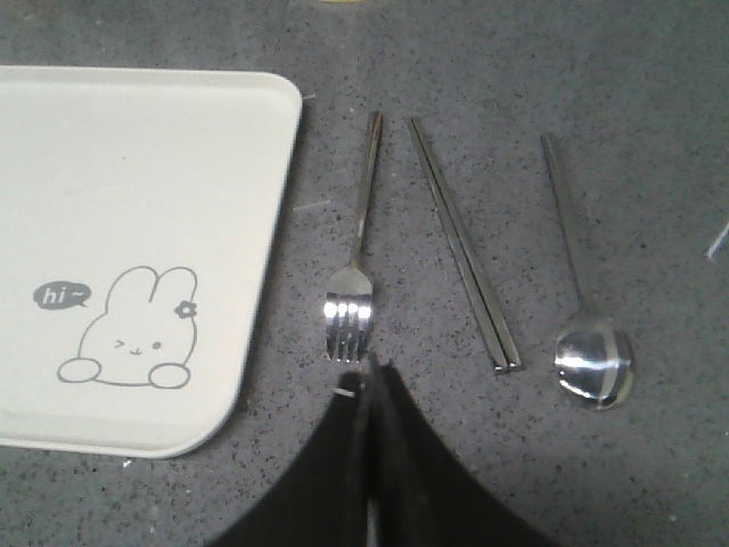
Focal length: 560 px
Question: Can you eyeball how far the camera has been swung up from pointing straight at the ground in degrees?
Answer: ~33 degrees

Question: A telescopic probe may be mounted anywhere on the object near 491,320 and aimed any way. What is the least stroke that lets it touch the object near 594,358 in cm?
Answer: ~1.8 centimeters

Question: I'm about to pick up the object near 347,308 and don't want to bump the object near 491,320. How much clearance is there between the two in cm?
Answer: ~1.8 centimeters

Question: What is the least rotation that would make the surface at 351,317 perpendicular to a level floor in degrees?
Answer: ~89 degrees

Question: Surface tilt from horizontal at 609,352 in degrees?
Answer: ~1 degree

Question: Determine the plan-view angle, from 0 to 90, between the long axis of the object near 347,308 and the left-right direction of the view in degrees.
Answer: ~87 degrees

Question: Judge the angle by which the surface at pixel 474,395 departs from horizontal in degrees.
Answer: ~0 degrees

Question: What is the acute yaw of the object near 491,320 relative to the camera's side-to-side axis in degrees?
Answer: ~79 degrees

